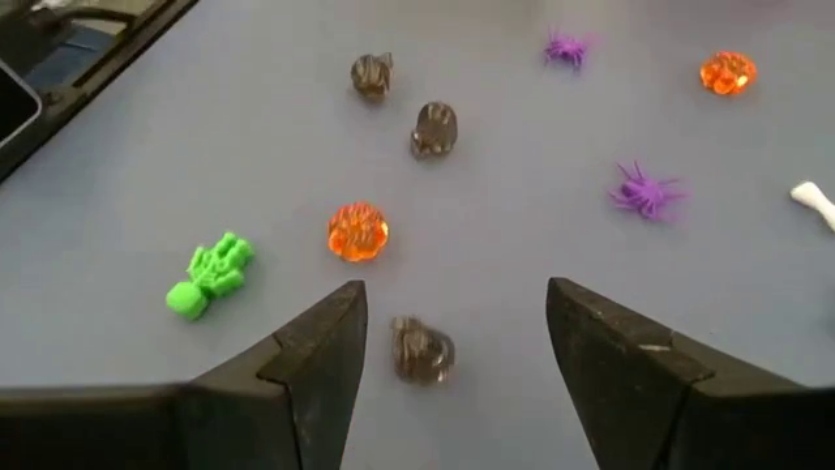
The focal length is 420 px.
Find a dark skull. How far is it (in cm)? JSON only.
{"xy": [423, 351], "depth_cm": 13.8}
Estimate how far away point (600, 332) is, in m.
0.079
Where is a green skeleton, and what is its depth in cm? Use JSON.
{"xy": [209, 276], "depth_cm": 15.3}
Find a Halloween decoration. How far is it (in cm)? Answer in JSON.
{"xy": [358, 231], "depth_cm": 16.5}
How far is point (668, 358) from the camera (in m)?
0.065
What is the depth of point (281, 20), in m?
0.245
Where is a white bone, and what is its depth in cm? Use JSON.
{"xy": [813, 197], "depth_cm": 17.7}
